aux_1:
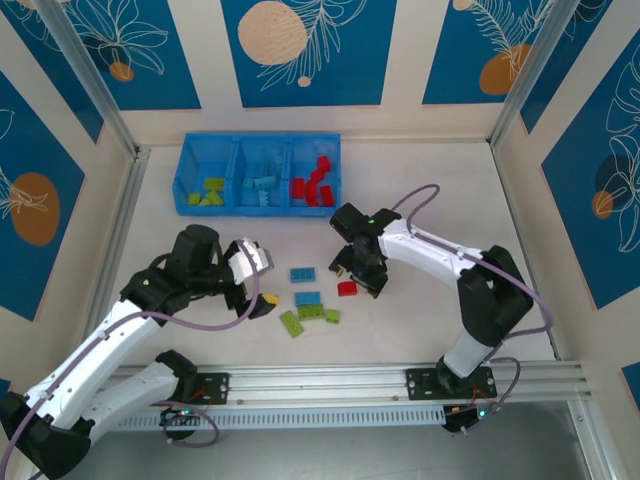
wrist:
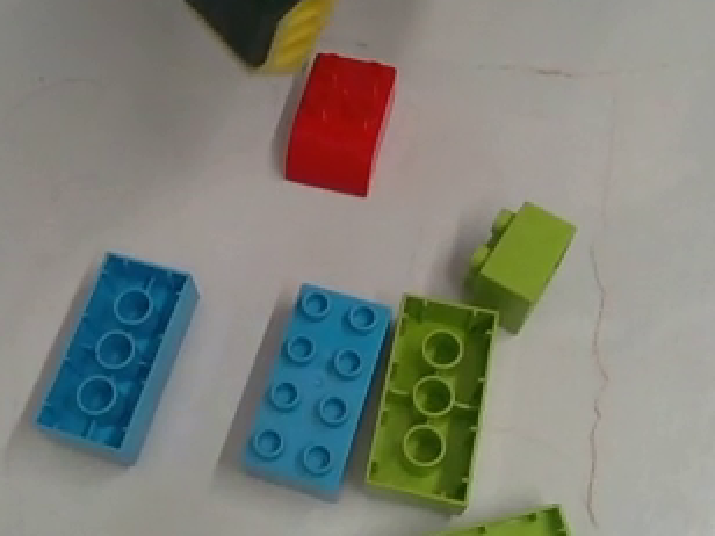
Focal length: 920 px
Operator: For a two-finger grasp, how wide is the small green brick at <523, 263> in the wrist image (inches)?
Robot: 1.0
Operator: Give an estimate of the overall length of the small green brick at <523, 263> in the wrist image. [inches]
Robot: 1.4
